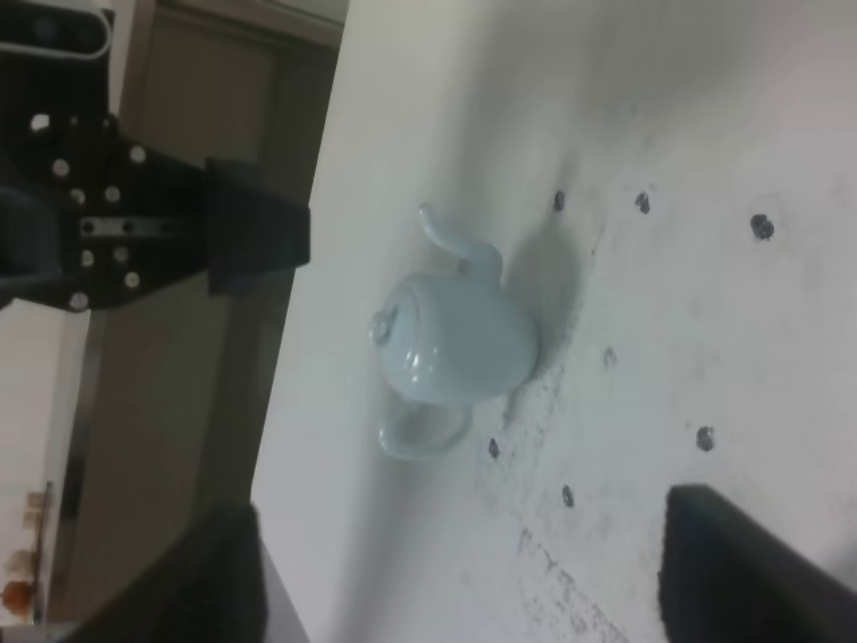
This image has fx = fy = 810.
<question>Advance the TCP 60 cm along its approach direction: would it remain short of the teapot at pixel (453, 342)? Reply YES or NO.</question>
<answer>NO.</answer>
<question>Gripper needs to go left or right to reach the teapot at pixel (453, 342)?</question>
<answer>right</answer>
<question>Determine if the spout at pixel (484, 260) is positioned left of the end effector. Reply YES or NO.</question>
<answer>NO.</answer>
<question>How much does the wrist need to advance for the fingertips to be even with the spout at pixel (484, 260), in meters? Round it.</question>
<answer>0.30</answer>
